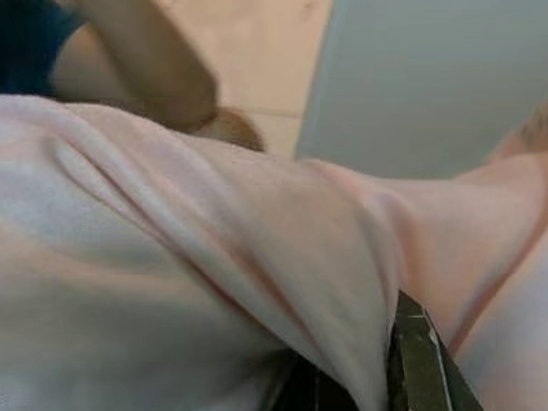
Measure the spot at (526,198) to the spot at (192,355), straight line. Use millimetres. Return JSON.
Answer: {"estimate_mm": 76}
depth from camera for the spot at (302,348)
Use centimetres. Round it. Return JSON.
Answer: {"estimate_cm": 7}
